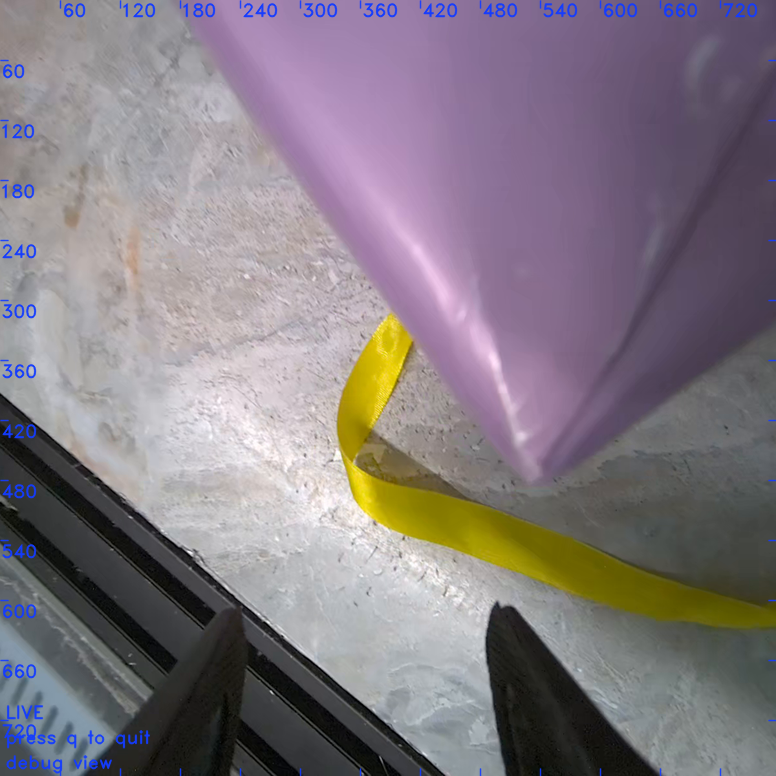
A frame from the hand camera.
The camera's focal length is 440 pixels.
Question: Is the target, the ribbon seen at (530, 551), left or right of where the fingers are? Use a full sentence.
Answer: For alignment with the ribbon seen at (530, 551), the direction of travel is right.

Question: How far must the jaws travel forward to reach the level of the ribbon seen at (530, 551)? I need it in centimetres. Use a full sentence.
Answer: Depth-wise, along the approach, the ribbon seen at (530, 551) lies in front of the fingers by 6.0cm.

